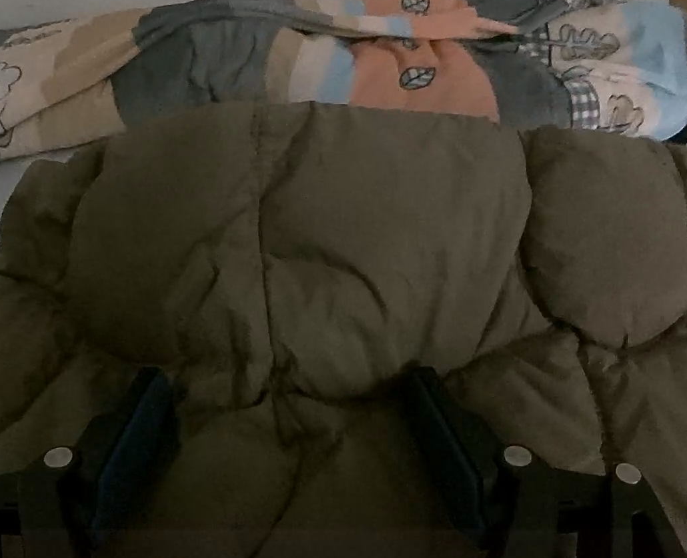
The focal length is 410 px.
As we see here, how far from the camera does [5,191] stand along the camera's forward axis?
337mm

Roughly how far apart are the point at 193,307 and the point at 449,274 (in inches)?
2.90

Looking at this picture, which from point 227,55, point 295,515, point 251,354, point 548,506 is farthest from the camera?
point 227,55

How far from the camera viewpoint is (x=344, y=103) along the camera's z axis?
1.329 ft

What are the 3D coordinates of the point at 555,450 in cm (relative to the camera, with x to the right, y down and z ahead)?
(5.8, 4.5, 9.3)

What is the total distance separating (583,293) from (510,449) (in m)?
0.066

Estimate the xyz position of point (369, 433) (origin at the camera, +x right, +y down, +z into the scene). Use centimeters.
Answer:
(0.8, 4.2, 10.6)

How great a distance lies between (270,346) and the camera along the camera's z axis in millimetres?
108

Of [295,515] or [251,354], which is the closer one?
[295,515]

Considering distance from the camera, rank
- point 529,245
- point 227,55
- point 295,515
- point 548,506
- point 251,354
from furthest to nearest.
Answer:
point 227,55 → point 529,245 → point 251,354 → point 295,515 → point 548,506

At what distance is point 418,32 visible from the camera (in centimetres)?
44.7

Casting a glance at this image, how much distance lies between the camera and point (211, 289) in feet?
0.354

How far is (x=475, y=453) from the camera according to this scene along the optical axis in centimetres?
7.6

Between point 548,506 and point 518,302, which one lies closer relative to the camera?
point 548,506

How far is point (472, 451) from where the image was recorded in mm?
76

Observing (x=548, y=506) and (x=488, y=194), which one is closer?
(x=548, y=506)

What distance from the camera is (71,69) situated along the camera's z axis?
352 mm

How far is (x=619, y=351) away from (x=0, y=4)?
1173 mm

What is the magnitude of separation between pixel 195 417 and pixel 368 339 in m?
0.052

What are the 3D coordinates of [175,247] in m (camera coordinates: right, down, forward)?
(-0.048, -0.009, 0.111)

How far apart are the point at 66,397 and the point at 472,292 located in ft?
0.413

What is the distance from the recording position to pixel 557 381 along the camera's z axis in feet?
0.343

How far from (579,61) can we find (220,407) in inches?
24.26
